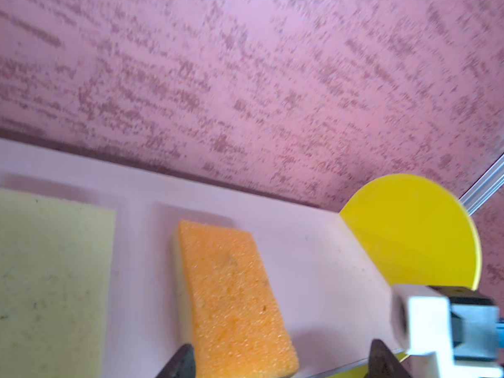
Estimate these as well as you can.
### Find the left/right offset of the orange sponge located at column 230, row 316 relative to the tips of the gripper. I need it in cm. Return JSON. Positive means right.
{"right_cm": -3.4}

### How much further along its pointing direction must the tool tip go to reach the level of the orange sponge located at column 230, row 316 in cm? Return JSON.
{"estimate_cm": 6.8}

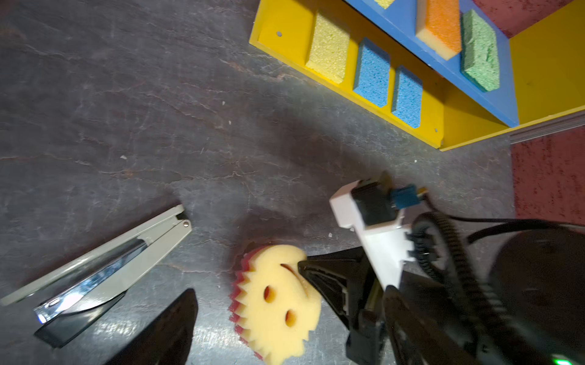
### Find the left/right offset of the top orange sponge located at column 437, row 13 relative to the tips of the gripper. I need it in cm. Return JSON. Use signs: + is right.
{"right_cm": 20.3}

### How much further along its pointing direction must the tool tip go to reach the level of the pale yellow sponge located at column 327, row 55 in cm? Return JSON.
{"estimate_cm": 36.8}

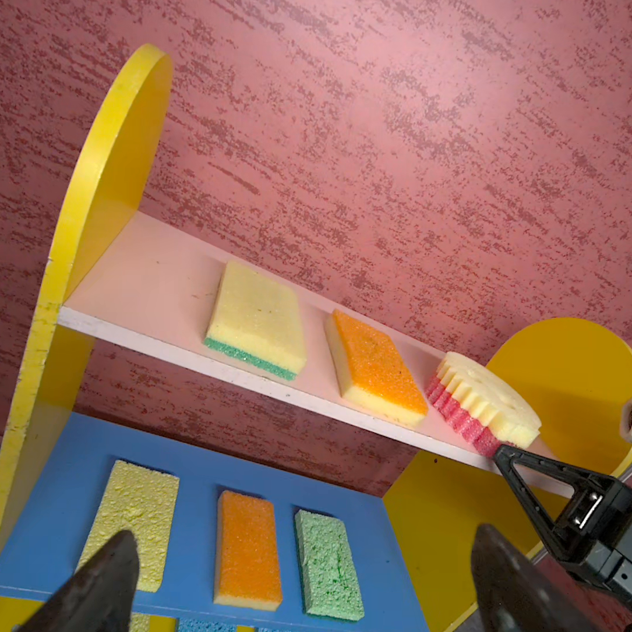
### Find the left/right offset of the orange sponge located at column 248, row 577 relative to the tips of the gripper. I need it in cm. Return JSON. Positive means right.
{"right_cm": -6.0}

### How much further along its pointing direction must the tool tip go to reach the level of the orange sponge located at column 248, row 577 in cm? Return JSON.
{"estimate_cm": 19.6}

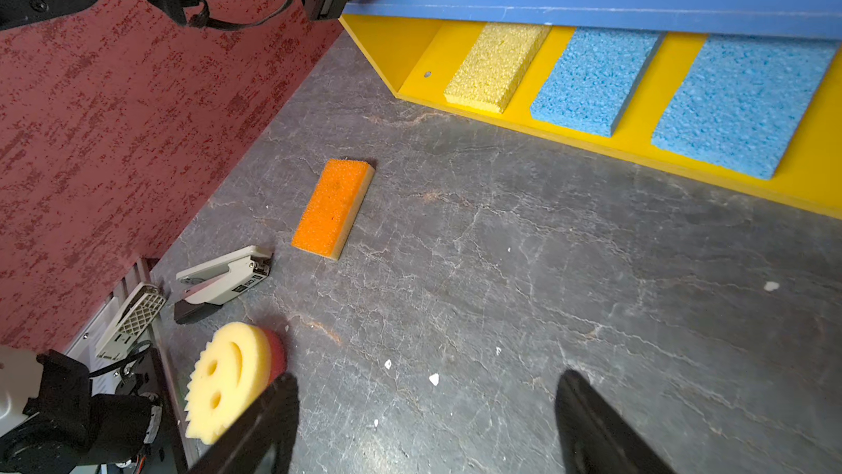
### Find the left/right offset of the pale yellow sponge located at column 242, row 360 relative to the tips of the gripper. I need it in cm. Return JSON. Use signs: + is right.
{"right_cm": -18.0}

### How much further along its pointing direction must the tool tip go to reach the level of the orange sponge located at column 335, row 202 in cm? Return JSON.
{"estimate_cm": 30.8}

